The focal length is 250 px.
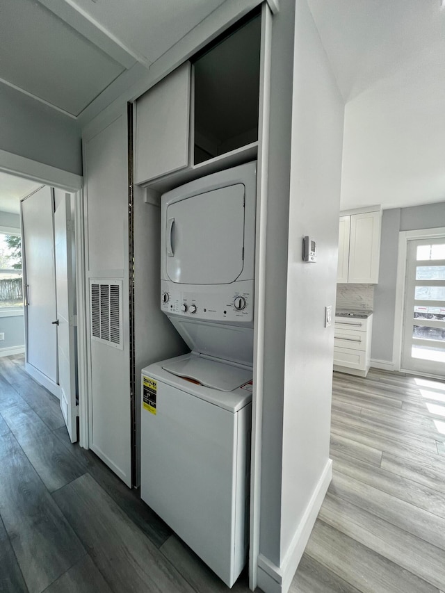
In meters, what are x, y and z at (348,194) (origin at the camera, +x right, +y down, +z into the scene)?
(1.64, -1.34, 3.23)

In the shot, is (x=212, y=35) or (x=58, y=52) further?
(x=58, y=52)

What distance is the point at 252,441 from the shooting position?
1021 mm

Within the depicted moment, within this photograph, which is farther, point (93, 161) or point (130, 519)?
point (93, 161)

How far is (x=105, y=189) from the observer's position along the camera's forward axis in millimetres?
1642

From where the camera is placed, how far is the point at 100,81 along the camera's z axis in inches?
55.2

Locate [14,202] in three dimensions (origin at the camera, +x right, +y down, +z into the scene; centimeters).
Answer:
(-301, -136, 357)

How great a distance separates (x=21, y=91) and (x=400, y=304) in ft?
15.4

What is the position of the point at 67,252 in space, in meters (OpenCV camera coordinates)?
(-1.24, -0.35, 1.97)

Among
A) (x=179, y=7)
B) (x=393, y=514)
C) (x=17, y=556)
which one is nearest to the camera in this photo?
(x=179, y=7)

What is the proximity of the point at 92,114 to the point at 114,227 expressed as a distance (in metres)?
0.81

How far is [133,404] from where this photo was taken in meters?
1.54

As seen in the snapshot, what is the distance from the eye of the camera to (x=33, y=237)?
10.5 ft

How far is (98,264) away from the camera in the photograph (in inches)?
68.1

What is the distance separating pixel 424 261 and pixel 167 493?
426 centimetres

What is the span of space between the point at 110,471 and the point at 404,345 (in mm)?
4146

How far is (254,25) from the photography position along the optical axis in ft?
3.39

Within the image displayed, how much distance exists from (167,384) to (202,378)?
7.2 inches

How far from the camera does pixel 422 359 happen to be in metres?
3.63

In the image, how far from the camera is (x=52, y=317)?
9.46ft

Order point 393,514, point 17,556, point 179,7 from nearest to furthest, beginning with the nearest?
point 179,7
point 17,556
point 393,514

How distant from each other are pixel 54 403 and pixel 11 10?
10.0ft
